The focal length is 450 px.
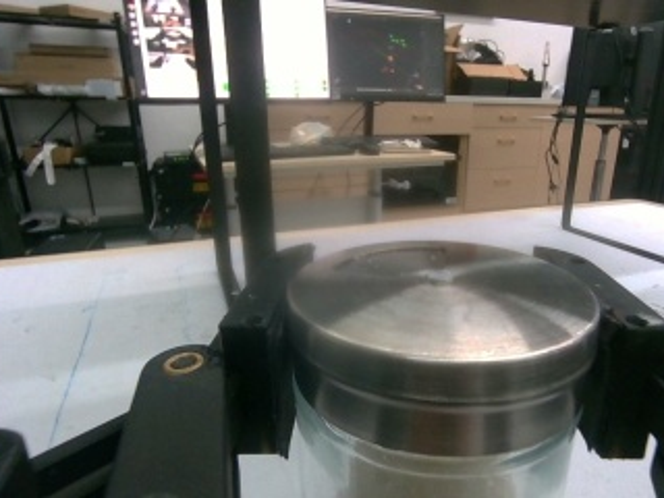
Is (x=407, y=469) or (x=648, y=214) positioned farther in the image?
(x=648, y=214)

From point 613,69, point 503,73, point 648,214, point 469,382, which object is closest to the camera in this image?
point 469,382

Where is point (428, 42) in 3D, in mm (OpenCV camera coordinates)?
(362, -771, 1656)

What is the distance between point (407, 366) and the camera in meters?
0.063

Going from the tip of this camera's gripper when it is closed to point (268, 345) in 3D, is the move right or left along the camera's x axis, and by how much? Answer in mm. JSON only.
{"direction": "left", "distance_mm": 31}

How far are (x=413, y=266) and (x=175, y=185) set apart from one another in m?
2.781

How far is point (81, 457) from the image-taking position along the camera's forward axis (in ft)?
0.209

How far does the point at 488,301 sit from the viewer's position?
78 mm

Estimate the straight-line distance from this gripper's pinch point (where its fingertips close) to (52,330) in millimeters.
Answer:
253

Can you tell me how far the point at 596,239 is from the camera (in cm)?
42.2

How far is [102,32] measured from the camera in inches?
106.01

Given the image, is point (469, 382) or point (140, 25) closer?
point (469, 382)

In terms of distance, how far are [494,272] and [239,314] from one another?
5.0 centimetres

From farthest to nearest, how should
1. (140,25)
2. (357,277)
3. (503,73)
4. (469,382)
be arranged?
(503,73) → (140,25) → (357,277) → (469,382)

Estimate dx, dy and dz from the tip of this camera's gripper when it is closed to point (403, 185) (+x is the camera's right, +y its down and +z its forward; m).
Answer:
(0.423, -0.395, 2.632)

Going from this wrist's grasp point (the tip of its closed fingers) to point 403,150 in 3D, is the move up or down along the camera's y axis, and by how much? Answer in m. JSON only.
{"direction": "up", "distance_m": 0.337}

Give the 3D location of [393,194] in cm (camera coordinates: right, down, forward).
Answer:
(38.4, -33.9, 277.4)

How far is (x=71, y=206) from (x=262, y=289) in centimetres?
324.7

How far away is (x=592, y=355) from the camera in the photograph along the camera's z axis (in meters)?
0.069

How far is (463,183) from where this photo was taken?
2876 mm

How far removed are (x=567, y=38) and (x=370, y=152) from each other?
8.914 feet

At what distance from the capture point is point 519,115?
282.6cm

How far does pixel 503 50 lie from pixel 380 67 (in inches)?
78.39

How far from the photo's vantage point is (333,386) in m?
0.071

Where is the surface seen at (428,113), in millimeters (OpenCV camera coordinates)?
(582, -815, 2666)

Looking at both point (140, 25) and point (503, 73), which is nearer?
point (140, 25)

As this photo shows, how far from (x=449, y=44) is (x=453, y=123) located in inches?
22.90
